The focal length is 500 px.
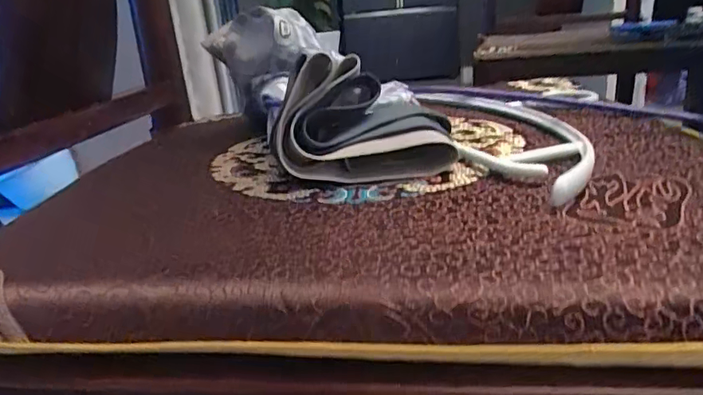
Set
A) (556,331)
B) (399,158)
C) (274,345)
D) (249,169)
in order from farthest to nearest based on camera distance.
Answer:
(249,169) > (399,158) > (274,345) > (556,331)

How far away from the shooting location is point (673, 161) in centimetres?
27.8

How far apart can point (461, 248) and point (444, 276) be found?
0.95 inches

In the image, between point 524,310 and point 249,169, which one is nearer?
point 524,310

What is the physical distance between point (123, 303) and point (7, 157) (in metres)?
0.22

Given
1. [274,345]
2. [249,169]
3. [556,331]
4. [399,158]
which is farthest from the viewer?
[249,169]

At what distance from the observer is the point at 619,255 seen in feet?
0.62

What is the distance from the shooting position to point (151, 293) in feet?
0.66

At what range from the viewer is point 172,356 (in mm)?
207

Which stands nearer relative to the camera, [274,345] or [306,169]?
[274,345]

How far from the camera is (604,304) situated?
16.9 centimetres

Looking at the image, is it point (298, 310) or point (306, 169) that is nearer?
point (298, 310)

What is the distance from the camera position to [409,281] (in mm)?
188

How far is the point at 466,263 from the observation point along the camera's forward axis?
0.20 meters

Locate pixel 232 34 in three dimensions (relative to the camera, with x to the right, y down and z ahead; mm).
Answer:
(-101, -138, 427)

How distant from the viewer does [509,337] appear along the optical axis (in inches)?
6.88

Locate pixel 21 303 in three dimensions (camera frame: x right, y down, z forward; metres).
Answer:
(-0.139, 0.045, 0.211)

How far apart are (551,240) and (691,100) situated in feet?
3.57

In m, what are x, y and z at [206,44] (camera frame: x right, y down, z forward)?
(-0.125, -0.132, 0.433)

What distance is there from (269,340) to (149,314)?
2.01 inches

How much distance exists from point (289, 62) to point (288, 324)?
260 mm

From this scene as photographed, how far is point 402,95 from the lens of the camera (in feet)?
1.22

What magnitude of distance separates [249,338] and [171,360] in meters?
0.04
